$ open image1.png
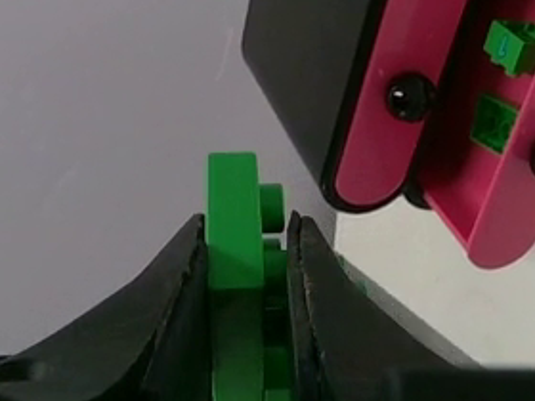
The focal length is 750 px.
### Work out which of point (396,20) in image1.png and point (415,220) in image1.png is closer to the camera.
Point (396,20) in image1.png.

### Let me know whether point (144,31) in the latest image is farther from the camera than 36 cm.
Yes.

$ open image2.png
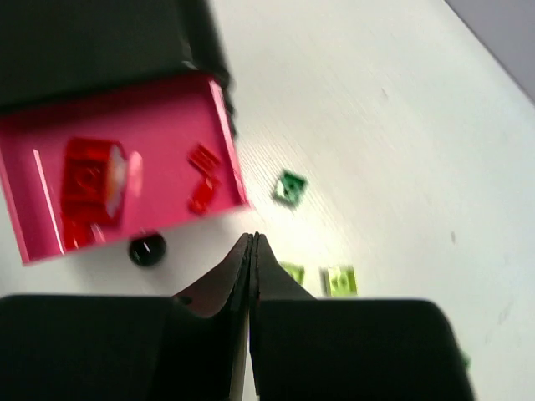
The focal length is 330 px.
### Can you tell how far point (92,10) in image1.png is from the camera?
76.3 cm.

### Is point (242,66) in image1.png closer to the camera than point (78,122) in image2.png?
No.

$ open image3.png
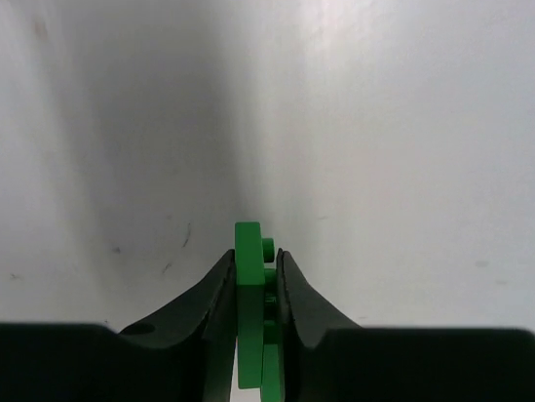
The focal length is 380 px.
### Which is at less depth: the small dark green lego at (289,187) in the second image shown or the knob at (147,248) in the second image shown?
The knob.

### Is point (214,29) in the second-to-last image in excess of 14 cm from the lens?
Yes.

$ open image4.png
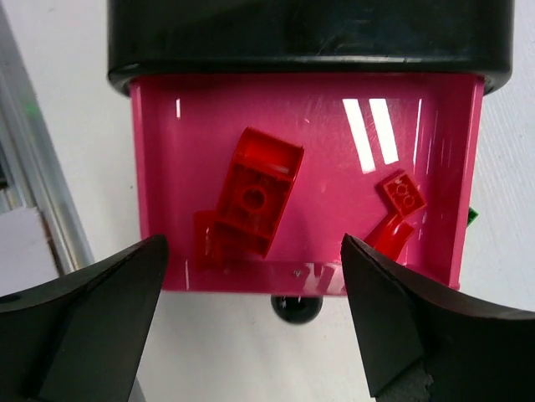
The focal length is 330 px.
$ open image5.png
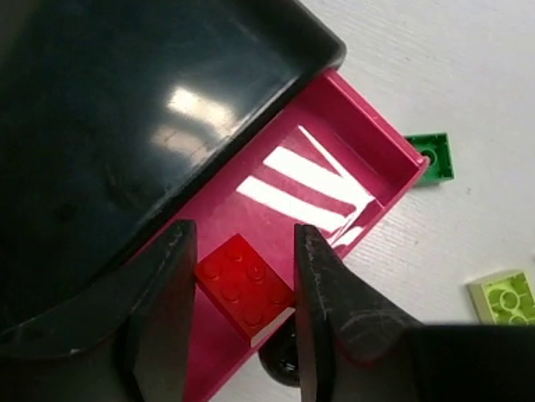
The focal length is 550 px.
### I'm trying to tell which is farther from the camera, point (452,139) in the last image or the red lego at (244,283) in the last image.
Point (452,139) in the last image.

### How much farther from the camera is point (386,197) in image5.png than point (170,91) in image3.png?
6.8 cm.

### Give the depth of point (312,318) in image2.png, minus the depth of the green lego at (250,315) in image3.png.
-9.8 cm.

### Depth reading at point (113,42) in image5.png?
18.8 cm.

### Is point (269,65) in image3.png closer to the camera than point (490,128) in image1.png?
Yes.

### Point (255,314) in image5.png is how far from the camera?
13.4 cm.

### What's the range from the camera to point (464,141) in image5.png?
38.9 cm.

